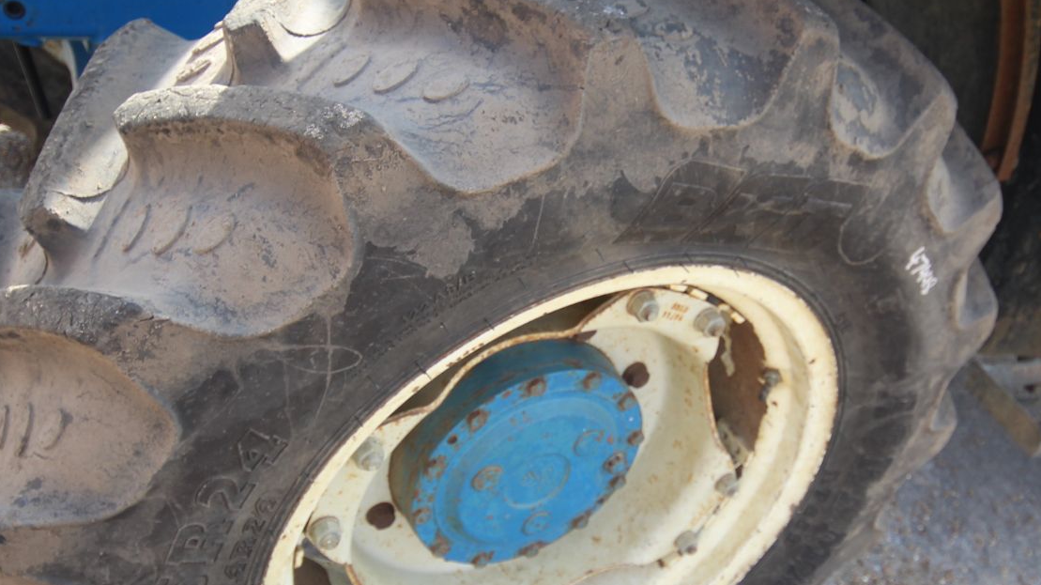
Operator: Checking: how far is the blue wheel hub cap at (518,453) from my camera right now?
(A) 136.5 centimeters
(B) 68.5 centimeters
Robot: A
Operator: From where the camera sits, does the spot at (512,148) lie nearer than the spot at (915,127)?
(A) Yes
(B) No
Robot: A
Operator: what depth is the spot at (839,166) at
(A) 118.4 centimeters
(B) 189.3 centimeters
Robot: A
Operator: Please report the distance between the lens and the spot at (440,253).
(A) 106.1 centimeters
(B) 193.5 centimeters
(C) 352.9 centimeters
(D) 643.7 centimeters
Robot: A
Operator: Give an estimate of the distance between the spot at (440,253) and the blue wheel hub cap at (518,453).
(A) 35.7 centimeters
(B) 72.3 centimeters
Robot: A
